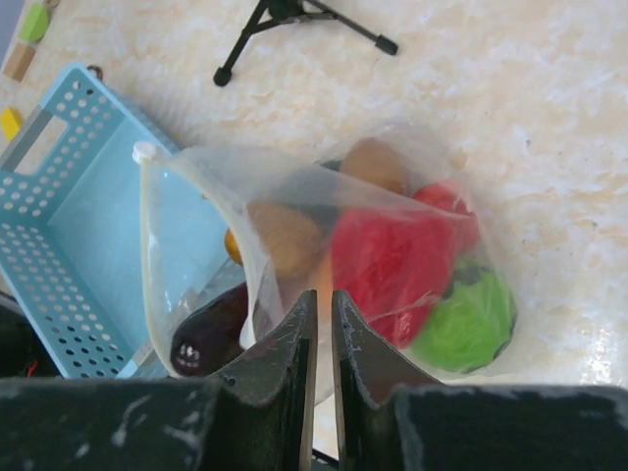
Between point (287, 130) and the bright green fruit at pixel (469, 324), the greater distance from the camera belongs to point (287, 130).
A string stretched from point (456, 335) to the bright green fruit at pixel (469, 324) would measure 0.4 in.
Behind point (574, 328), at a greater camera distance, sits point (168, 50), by 8.3 in.
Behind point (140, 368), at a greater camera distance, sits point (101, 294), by 5.1 in.
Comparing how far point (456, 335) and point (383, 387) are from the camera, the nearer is point (383, 387).
